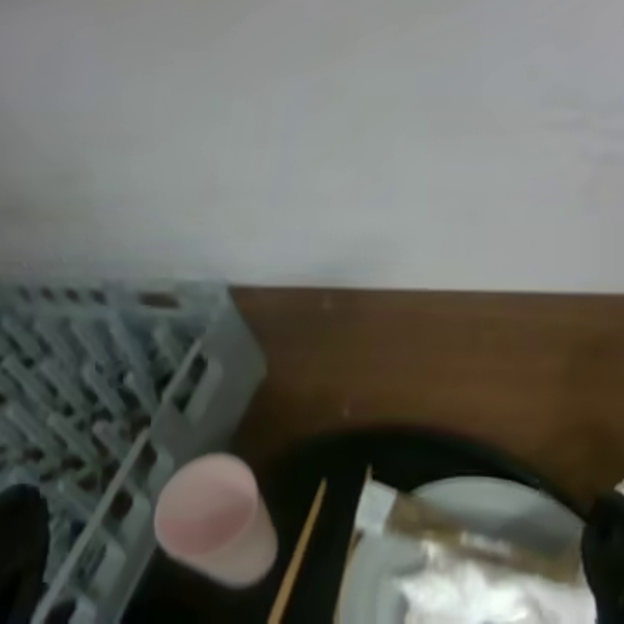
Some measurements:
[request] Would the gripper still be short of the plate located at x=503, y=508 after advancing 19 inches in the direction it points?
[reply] No
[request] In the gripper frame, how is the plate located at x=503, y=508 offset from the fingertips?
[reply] 0.140 metres to the right; 0.236 metres down; 0.247 metres forward
